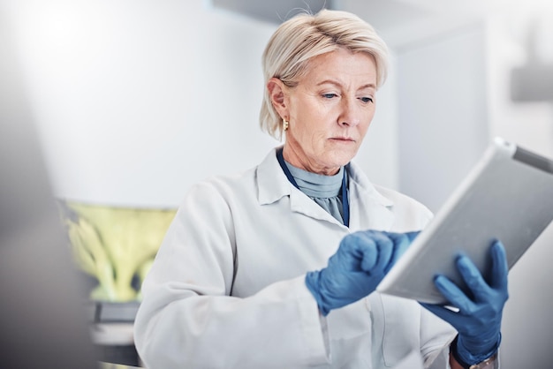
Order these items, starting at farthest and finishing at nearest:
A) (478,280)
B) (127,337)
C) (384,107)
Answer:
(384,107) → (127,337) → (478,280)

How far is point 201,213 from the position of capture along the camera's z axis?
1.05m

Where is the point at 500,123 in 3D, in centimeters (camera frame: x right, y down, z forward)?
(57, -16, 149)

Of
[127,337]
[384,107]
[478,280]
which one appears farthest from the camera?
[384,107]

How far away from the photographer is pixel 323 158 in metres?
1.12

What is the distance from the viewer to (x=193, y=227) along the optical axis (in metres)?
1.02

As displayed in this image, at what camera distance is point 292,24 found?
1116 millimetres

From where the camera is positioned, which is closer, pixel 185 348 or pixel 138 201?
pixel 185 348

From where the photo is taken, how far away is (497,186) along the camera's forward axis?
83cm

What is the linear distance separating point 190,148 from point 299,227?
14.6 inches

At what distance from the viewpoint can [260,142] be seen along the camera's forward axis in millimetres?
1329

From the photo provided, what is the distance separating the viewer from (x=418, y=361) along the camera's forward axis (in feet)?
3.66

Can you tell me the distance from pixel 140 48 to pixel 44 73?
8.2 inches

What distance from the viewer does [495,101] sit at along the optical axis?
1.50 meters

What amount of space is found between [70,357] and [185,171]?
846 millimetres

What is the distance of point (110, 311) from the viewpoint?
3.82ft

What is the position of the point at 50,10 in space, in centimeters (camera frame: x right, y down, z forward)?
(-47, -36, 122)

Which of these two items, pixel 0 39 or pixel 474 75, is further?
pixel 474 75

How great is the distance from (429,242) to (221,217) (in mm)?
400

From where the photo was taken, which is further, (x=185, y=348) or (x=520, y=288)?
(x=520, y=288)

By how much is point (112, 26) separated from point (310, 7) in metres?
0.43

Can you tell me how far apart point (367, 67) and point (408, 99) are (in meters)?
0.37

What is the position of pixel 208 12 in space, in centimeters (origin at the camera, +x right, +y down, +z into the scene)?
(-16, -39, 133)
